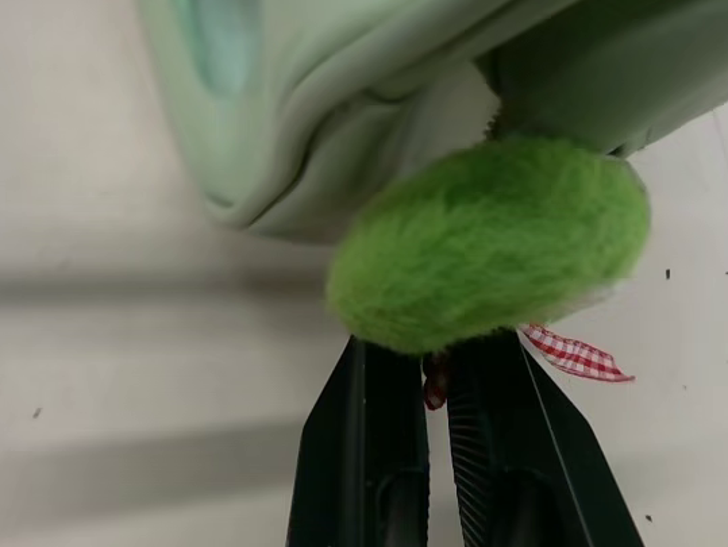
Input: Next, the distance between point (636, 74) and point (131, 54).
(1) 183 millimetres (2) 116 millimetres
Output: (2)
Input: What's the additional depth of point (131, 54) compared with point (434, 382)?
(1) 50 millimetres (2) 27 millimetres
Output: (1)
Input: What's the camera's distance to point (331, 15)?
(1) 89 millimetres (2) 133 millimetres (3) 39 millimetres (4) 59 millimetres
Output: (4)
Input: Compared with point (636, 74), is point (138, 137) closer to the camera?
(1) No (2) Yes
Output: (1)
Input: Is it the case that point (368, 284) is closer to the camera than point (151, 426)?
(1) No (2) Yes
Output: (2)
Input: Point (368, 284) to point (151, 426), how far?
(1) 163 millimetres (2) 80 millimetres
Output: (2)
